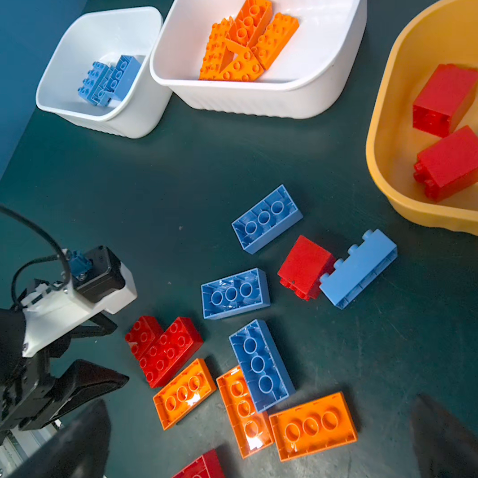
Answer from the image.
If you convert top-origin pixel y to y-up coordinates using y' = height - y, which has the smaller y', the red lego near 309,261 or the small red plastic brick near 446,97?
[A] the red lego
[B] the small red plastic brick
A
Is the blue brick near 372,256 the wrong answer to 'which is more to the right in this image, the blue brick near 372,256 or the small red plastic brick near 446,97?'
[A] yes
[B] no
A
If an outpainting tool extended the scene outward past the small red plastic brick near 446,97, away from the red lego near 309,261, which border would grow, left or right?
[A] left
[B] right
B
